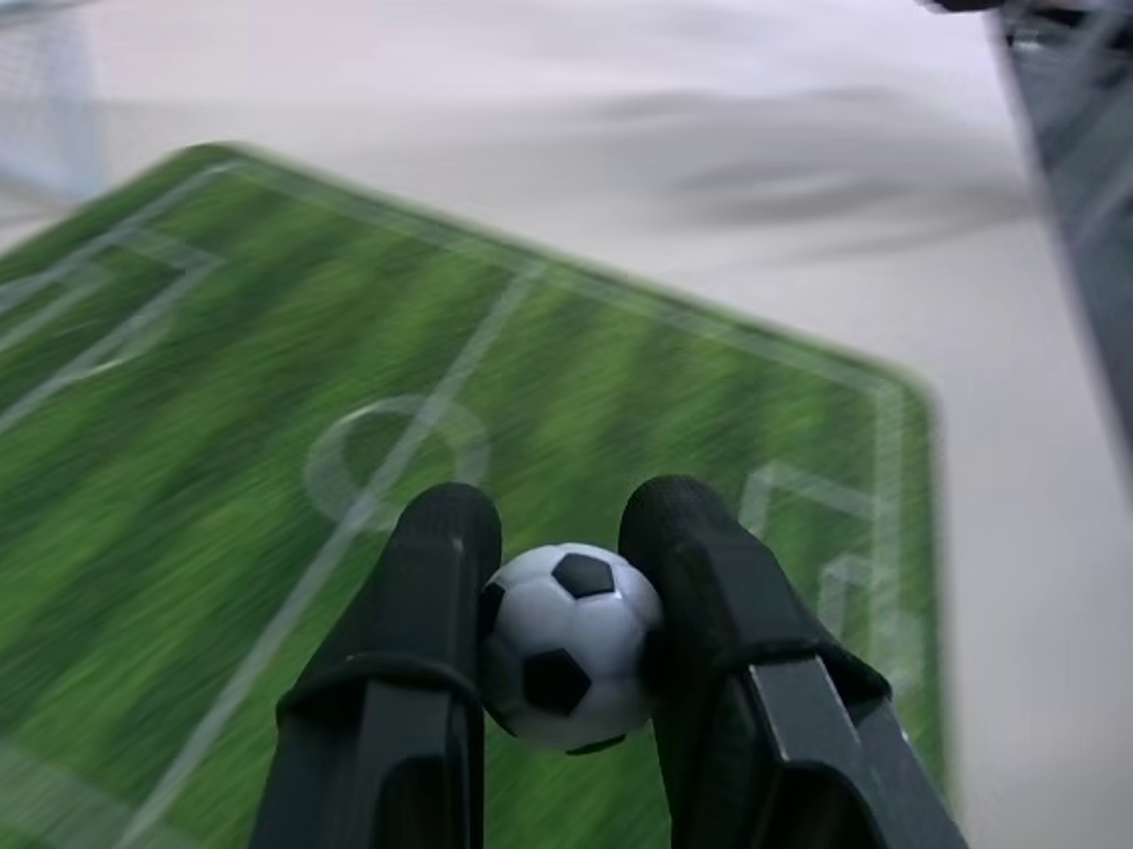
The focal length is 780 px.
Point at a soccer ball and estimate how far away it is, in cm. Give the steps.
Pixel: (565, 644)
Edge pixels: (568, 751), (574, 543)
Apparent size = sqrt((574 - 568)^2 + (751 - 543)^2) = 208 px
True size ≈ 2.1 cm
Distance = focal length * true size / apparent size = 780 * 2.1 / 208 = 7.9 cm
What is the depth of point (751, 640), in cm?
6.4
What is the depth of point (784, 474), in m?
0.187
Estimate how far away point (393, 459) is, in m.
0.173
